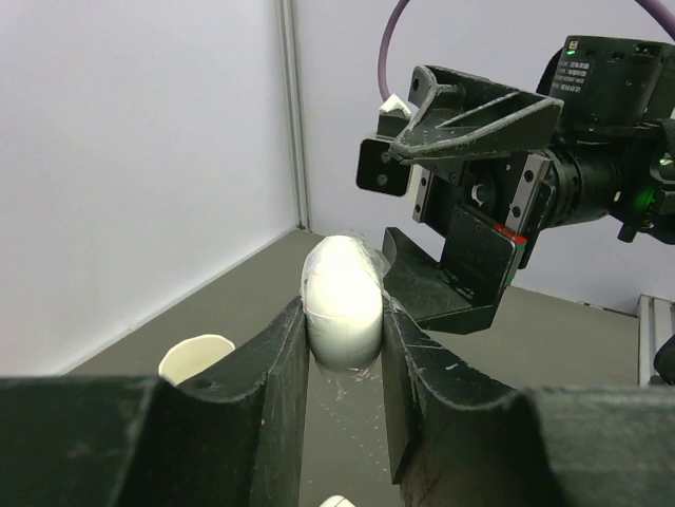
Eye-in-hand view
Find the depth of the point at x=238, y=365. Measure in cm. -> Depth: 8.6 cm.
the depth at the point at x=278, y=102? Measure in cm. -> Its depth is about 89.3 cm.
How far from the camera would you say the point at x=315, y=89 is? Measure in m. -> Approximately 0.879 m.
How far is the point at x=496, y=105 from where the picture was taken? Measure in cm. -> Roughly 19.0 cm from the viewpoint.
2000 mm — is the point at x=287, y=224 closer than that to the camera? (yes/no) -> Yes.
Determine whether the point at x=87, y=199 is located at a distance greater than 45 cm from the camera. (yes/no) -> Yes.
